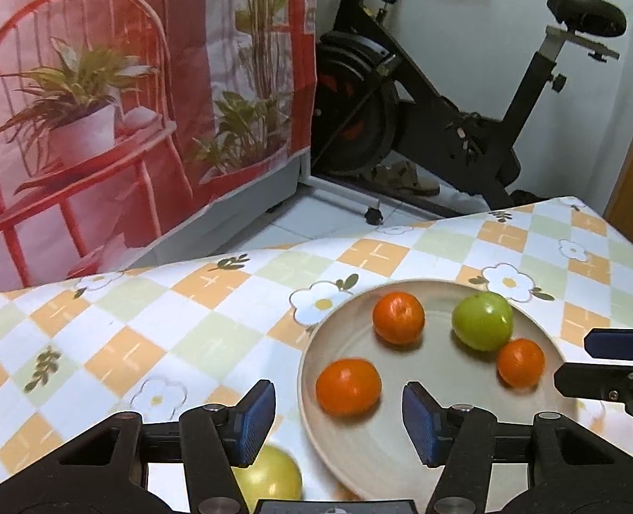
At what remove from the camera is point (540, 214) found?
1.542 ft

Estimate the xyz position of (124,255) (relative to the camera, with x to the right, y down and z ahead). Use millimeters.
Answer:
(-427, -12, 823)

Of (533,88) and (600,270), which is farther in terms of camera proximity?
(533,88)

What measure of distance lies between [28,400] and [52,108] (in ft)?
1.746

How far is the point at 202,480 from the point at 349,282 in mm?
303

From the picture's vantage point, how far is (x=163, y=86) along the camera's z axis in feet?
2.444

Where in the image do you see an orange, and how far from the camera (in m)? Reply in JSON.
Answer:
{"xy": [521, 361], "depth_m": 0.249}

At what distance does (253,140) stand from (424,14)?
0.772 m

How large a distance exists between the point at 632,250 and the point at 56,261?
964 mm

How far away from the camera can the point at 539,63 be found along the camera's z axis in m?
0.833

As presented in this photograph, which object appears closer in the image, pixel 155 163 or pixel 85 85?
pixel 85 85

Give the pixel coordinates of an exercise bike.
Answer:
(452,131)

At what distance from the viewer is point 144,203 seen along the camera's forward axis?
2.686 ft

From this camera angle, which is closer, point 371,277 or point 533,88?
point 371,277

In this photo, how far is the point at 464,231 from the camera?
431 mm

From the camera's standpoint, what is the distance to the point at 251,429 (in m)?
0.105

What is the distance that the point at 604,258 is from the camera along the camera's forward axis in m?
0.392

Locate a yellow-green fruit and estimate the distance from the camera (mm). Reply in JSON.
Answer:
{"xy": [268, 479], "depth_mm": 187}

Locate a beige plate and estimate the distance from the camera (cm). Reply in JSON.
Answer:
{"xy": [391, 444], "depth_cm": 23.4}

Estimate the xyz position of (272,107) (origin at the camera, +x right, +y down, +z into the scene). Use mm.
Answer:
(-123, -417, 1054)

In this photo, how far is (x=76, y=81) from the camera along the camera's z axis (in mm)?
571

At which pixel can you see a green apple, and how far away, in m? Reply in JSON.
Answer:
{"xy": [482, 321], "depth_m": 0.269}
